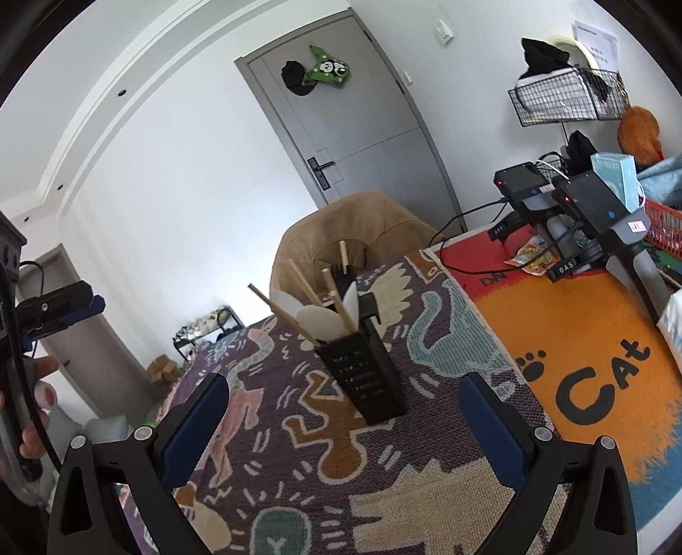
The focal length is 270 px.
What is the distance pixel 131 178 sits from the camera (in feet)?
5.44

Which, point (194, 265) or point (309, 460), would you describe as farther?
point (194, 265)

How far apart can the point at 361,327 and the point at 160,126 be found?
2.25 meters

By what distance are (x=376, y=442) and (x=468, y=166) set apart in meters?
1.42

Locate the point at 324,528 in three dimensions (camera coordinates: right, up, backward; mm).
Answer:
(-16, -233, -173)

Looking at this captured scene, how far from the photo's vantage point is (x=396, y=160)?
1.65 m

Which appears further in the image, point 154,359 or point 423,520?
point 154,359

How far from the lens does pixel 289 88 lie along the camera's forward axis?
4.751 feet

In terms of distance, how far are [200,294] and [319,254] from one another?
66.62 inches

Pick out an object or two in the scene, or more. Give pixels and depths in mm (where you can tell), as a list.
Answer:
- wire shelf (568,99)
- red basket (665,227)
- chopsticks (285,314): 222 mm
- orange cat mat (603,374)

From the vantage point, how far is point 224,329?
1946mm

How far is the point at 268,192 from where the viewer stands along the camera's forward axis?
69.12 inches

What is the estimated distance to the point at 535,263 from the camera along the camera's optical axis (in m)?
0.35

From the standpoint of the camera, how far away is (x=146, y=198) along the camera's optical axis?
173.9 cm

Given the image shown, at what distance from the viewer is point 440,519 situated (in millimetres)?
141

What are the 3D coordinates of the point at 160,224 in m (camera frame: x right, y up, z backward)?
(-1.456, 0.457, -1.835)

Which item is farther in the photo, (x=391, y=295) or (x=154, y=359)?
(x=154, y=359)

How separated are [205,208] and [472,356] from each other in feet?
6.56
